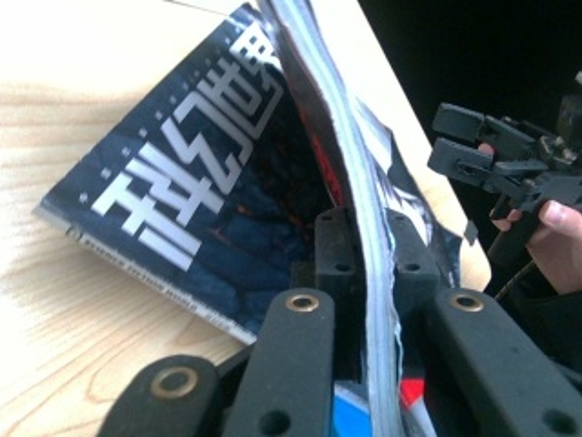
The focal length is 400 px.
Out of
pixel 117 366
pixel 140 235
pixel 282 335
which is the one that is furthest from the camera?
pixel 117 366

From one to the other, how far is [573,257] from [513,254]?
48 mm

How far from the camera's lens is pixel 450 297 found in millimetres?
71

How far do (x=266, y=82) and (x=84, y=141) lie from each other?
10.4 centimetres

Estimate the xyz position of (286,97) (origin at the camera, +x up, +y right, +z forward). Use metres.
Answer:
(0.076, -0.002, 0.247)

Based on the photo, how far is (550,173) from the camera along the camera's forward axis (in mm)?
261

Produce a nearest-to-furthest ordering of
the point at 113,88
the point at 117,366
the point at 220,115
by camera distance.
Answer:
the point at 117,366
the point at 220,115
the point at 113,88

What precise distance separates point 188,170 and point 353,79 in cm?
32.7

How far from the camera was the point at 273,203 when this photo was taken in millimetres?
201

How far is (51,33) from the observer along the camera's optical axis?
8.43 inches

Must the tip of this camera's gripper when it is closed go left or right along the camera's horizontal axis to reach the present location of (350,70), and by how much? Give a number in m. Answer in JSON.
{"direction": "right", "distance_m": 0.050}

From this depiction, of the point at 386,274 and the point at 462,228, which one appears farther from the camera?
the point at 462,228

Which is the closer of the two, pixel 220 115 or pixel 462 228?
pixel 220 115

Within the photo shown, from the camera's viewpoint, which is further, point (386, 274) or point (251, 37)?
point (251, 37)

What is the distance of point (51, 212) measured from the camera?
0.131 meters

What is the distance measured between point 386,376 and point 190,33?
282 millimetres

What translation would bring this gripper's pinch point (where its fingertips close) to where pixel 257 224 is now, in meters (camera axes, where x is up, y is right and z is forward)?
(0.004, -0.033, 0.076)

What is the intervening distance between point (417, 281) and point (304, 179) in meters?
0.154

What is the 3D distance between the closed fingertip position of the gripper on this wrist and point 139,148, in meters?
0.097

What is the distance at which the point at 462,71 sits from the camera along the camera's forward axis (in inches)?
38.11

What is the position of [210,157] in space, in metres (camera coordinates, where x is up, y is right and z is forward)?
(0.028, -0.037, 0.185)

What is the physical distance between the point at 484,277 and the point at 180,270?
1.517 feet

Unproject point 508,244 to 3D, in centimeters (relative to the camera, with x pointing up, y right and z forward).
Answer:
(-2.3, 19.2, 33.4)

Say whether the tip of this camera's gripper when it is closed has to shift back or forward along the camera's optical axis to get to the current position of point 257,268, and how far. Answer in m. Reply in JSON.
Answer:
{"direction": "forward", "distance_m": 0.066}

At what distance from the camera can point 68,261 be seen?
179 mm

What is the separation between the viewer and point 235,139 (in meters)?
0.200

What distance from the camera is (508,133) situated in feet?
1.030
